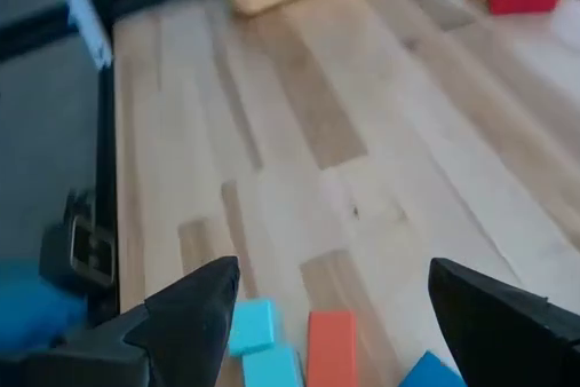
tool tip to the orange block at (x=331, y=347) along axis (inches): 3.3
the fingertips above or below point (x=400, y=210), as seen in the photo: below
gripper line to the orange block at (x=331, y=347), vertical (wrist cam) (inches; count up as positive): -4.0
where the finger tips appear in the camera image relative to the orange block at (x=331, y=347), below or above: above
